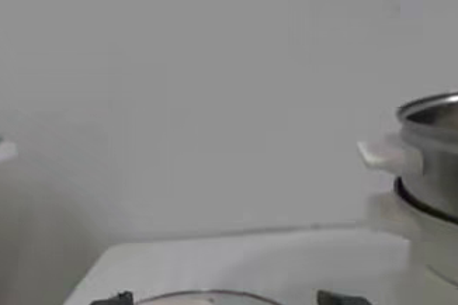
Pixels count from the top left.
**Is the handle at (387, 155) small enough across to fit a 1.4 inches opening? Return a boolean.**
False

